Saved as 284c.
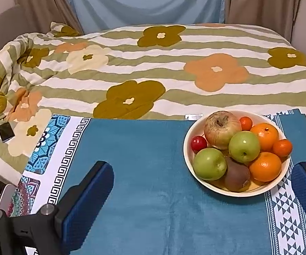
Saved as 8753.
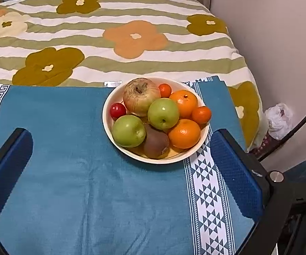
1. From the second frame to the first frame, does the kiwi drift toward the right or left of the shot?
right
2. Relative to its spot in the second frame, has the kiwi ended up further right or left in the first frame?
right
